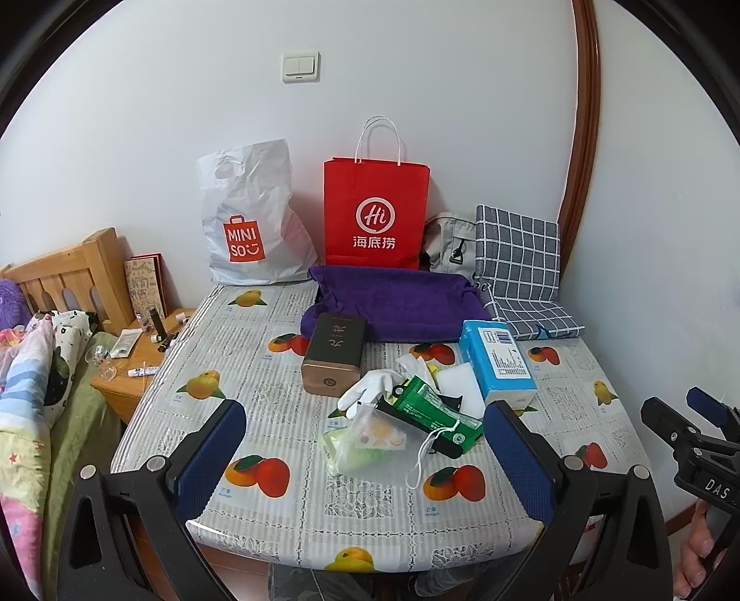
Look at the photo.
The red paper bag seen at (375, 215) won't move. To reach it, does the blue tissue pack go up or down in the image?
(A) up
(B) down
A
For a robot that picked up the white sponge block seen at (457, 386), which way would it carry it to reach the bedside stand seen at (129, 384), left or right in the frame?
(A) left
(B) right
A
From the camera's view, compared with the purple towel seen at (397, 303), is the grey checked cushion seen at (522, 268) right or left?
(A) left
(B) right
B
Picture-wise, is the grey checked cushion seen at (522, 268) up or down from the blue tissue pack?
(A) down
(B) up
B
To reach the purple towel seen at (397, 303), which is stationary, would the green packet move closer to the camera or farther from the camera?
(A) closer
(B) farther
B
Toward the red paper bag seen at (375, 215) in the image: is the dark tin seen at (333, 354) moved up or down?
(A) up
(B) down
A
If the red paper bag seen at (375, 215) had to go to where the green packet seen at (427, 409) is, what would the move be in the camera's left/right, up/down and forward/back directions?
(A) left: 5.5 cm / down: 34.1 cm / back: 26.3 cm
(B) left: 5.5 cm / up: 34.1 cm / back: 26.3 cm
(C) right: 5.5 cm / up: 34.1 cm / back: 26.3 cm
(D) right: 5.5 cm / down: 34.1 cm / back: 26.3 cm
D
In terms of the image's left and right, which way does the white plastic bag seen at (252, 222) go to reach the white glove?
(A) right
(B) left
A
